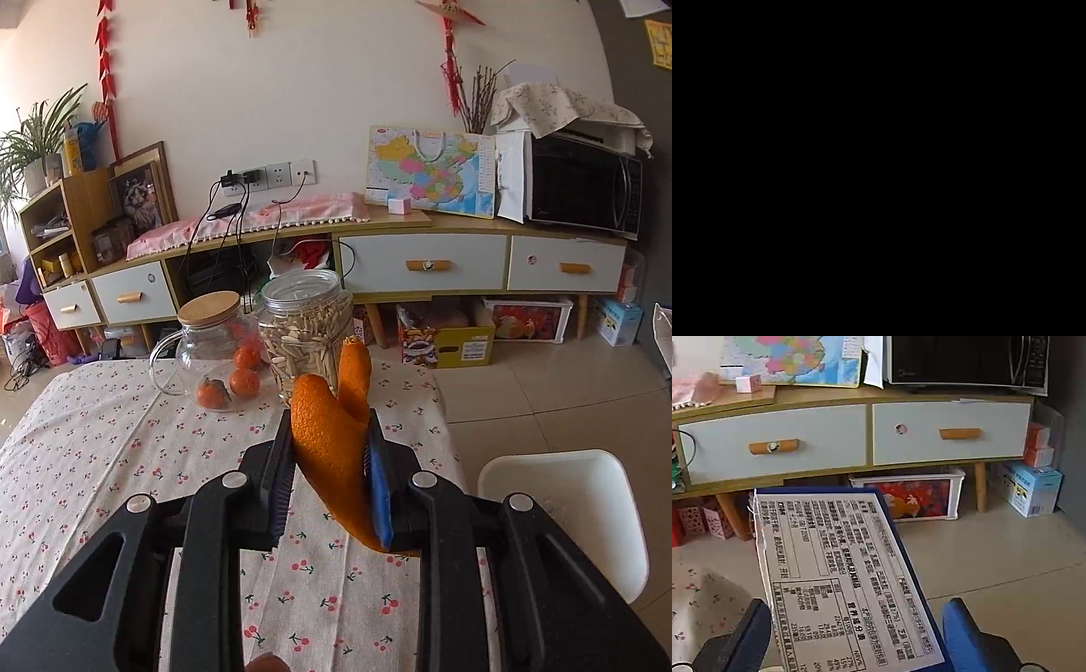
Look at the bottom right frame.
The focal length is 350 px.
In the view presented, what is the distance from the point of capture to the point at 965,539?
977 mm

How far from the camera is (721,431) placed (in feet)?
2.51

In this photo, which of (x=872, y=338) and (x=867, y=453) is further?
(x=867, y=453)

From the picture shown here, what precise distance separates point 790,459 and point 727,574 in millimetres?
344

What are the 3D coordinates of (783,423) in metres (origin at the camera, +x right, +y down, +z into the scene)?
(-0.226, -0.195, 0.796)

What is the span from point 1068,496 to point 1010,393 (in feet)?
1.34

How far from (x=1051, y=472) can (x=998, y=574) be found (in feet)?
1.43

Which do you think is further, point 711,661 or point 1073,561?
point 1073,561

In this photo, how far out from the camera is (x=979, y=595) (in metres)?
0.78

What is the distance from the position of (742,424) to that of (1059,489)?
1.00 metres

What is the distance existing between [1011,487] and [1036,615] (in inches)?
20.90

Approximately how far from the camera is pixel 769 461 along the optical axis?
83.3cm

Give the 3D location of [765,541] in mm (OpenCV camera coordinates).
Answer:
(-41, 13, 120)

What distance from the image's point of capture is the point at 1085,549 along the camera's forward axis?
930 mm

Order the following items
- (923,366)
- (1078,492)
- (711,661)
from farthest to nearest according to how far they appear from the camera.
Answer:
(1078,492)
(923,366)
(711,661)

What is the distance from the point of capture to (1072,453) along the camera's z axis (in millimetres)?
988

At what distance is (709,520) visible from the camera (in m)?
0.96

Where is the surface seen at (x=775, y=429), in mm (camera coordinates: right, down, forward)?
(-248, -183, 797)

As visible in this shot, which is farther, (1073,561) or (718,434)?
(1073,561)

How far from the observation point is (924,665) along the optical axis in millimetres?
104

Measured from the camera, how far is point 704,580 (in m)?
0.38

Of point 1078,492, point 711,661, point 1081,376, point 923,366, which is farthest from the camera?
point 1078,492

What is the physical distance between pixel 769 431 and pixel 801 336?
319 mm
